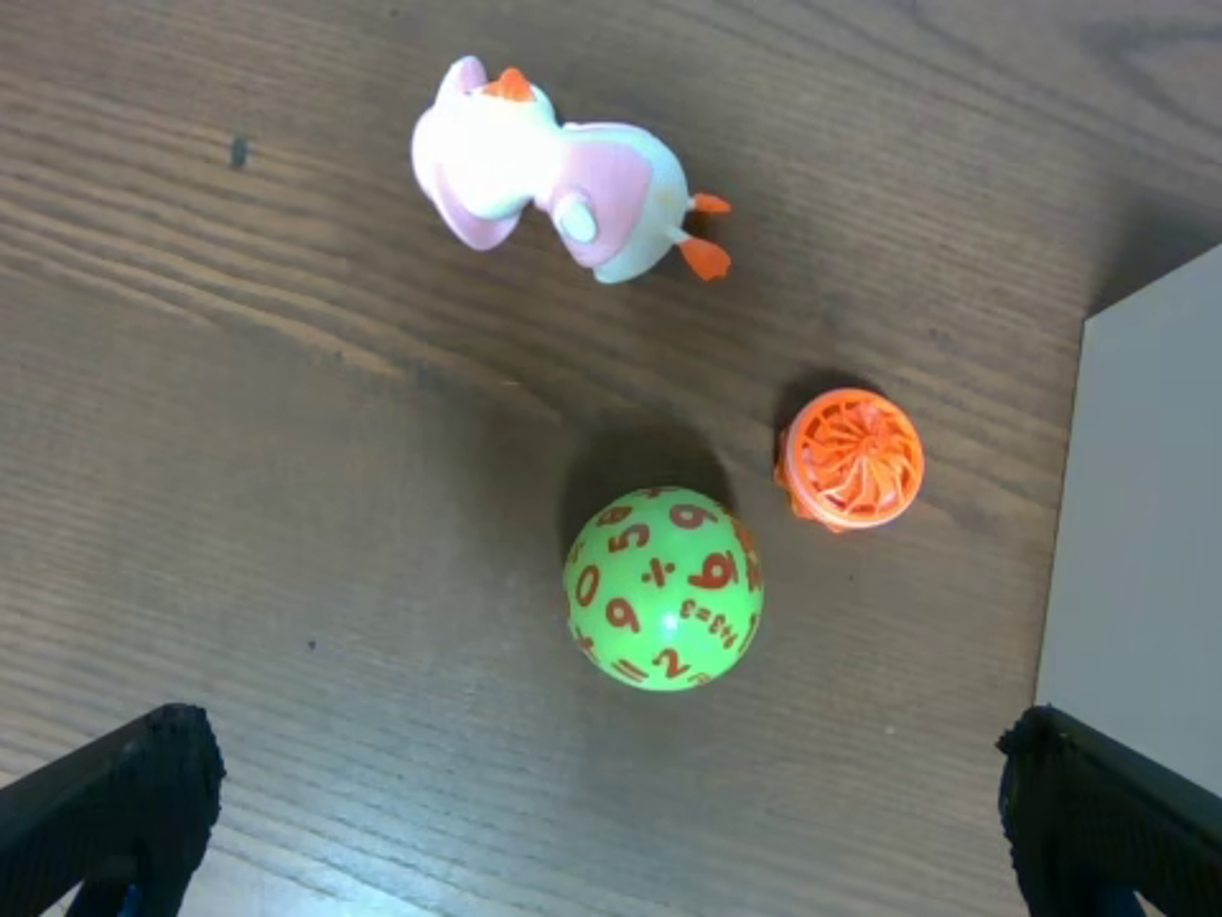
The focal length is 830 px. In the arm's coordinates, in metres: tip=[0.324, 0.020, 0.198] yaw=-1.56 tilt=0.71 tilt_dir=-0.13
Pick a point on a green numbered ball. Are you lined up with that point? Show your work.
Green numbered ball: at (660, 576)
Spot straight below the gripper: (521, 694)
Gap right in the picture ≈ 0.037 m
Gap up in the picture ≈ 0.037 m
Picture right, in the arm's axes = (cos(yaw), sin(yaw)) = (cos(-1.56), sin(-1.56)) = (0.011, -1.000)
Picture up, in the arm's axes = (-sin(yaw), cos(yaw)) = (1.000, 0.011)
Move = gap right × picture right + gap up × picture up = 0.037 × (0.011, -1.000) + 0.037 × (1.000, 0.011) = (0.037, -0.037) m
Goal = tip + move = (0.324, 0.020) + (0.037, -0.037) = (0.361, -0.017) m
Distance to move = √(0.037² + (-0.037)²) = 0.052 m
Lined up (within 0.02 m)? 0.052 ≥ 0.02, so no
